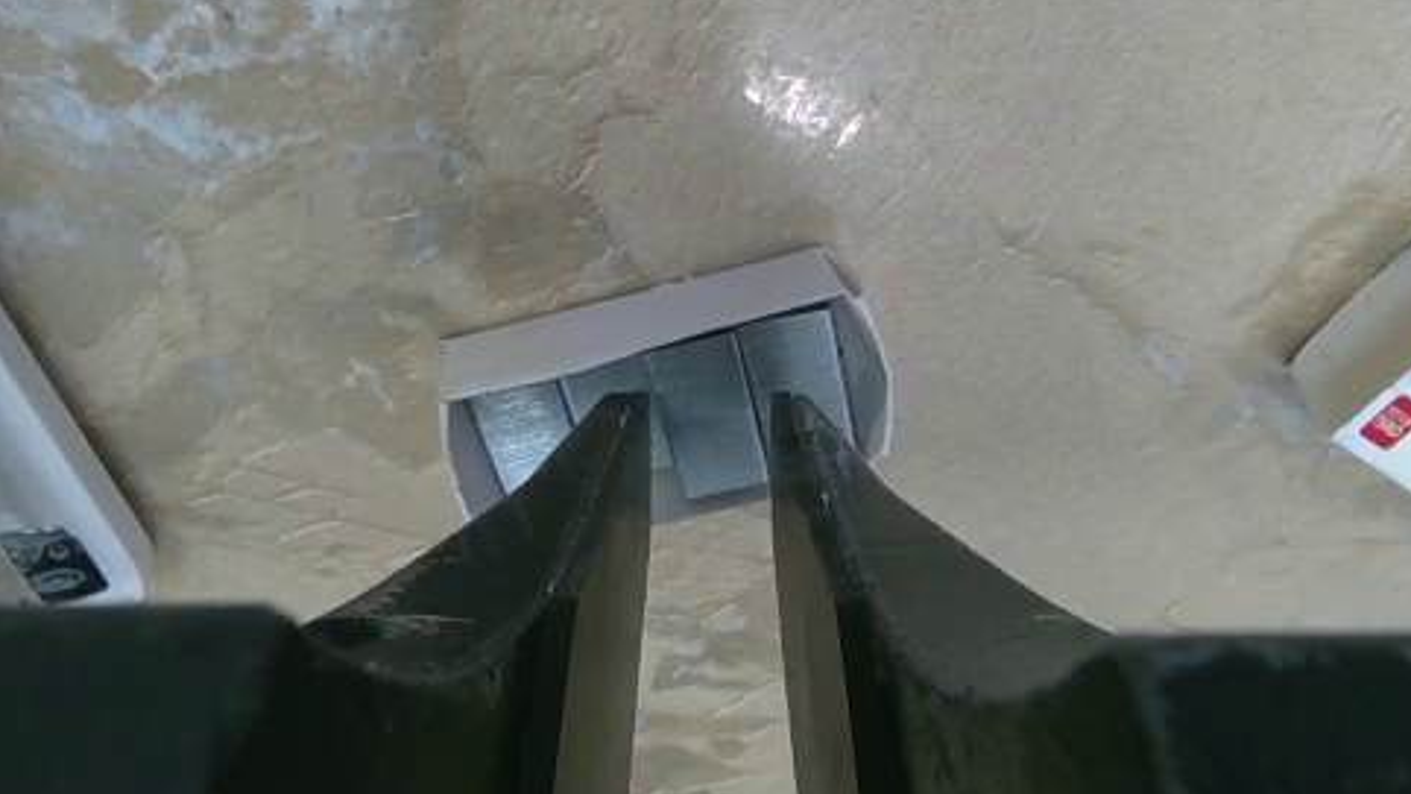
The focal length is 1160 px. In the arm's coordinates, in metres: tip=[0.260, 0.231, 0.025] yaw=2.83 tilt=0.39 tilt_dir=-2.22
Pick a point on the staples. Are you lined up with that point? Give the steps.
Staples: at (709, 417)
Where the gripper would land: (705, 404)
Gap right in the image ~ 0.001 m
Gap up in the image ~ -0.002 m
Image right, in the arm's axes = (cos(yaw), sin(yaw)) = (cos(2.83), sin(2.83)) = (-0.952, 0.307)
Image up, in the arm's axes = (-sin(yaw), cos(yaw)) = (-0.307, -0.952)
Move = gap right * image right + gap up * image up = 0.001 * (-0.952, 0.307) + (-0.002) * (-0.307, -0.952) = (0.000, 0.002) m
Goal = tip + move = (0.260, 0.231) + (0.000, 0.002) = (0.260, 0.233) m
Distance to move = sqrt(0.000**2 + 0.002**2) = 0.002 m
Lined up (within 0.02 m)? 0.002 < 0.02, so yes
